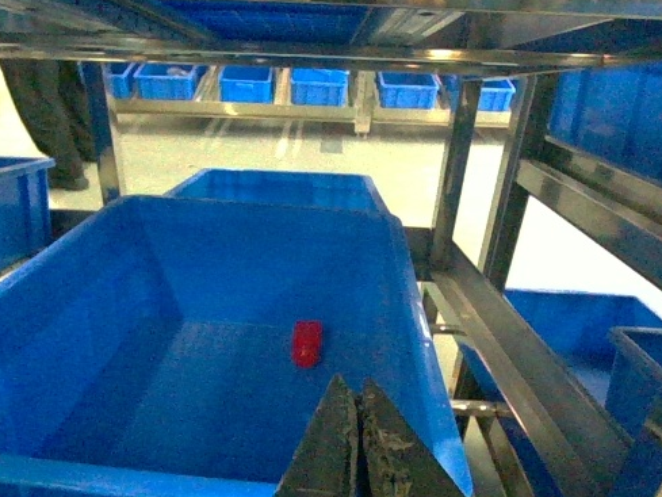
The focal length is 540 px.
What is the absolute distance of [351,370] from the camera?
601mm

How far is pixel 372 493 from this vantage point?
0.263 feet

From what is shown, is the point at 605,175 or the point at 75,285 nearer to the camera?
the point at 75,285

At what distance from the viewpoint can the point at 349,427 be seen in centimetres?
8.2

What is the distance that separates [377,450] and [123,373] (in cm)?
54.8

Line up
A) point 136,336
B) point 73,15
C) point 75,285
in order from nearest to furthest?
point 73,15
point 75,285
point 136,336

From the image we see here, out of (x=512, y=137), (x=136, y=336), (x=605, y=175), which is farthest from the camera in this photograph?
(x=512, y=137)

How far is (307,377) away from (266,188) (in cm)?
52.6

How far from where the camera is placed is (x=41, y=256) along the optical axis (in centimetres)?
44.5

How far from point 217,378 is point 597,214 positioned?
0.532m

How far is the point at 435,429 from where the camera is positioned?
0.287m

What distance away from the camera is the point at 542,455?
1.796ft

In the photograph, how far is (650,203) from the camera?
679 mm

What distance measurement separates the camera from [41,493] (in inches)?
9.16

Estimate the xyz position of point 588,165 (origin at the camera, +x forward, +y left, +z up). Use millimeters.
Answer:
(835, -379, 121)

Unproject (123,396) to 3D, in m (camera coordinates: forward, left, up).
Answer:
(0.533, 0.210, -0.150)

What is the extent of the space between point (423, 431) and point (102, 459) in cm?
30.0

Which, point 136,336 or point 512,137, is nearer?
point 136,336

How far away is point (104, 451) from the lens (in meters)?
0.461

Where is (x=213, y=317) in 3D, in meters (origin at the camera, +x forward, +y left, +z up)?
(0.679, 0.150, -0.088)

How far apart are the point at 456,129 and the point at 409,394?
0.713 metres

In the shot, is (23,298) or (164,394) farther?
(164,394)

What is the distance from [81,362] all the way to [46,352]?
0.075 meters
